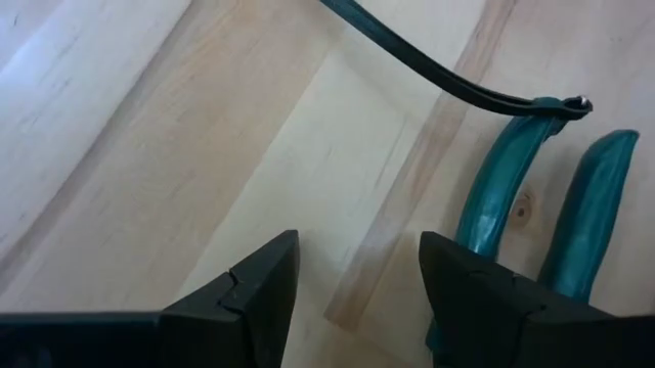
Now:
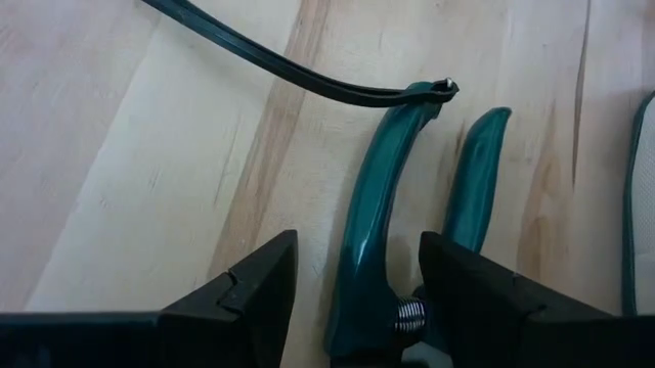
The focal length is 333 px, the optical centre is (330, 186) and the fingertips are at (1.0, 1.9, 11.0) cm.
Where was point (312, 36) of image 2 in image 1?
[486, 50]
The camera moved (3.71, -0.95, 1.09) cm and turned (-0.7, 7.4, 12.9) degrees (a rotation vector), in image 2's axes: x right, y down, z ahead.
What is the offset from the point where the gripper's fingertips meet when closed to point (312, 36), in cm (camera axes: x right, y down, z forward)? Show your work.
In image 1: (486, 50)
Lens distortion: small
With the camera's turn undone = (486, 50) rotated by (0.7, -7.4, -12.9) degrees = (405, 26)
Shift in x = 405 - 312 = 93 px
Pixels from centre = 405 - 330 = 75 px
Depth = (focal length * move right - pixels from centre * move ahead) / shift = (333 * 3.71 - 75 * 1.09) / 93 = (1235.43 - 81.75) / 93 = 1153.68 / 93 = 12.4 cm
Right of the camera = (x - centre x) * depth / focal length = (312 - 330) * 12.4 / 333 = -0.7 cm
Down from the camera = (y - centre y) * depth / focal length = (36 - 186) * 12.4 / 333 = -5.6 cm
From the fingertips = (right, down, depth) - fingertips = (-0.7, -5.6, 12.4) - (1.0, 1.9, 11.0) = (-1.7, -7.5, 1.4) cm
Between the fingers? no
